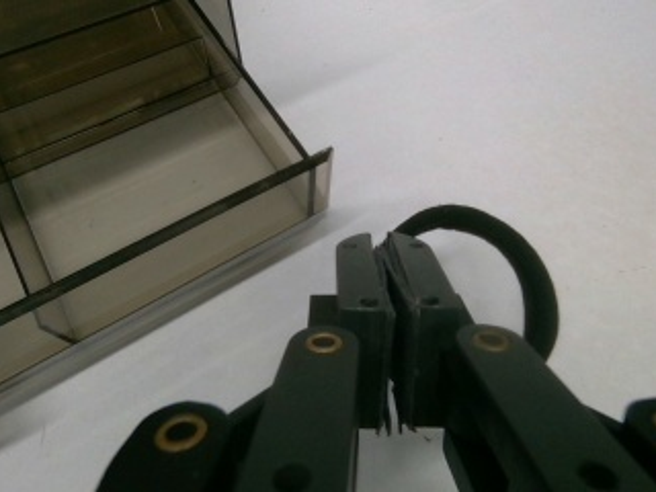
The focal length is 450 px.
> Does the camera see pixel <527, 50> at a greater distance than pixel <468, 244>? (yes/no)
yes
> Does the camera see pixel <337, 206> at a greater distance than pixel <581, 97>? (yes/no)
no
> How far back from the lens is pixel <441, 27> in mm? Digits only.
179
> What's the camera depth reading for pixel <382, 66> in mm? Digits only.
169
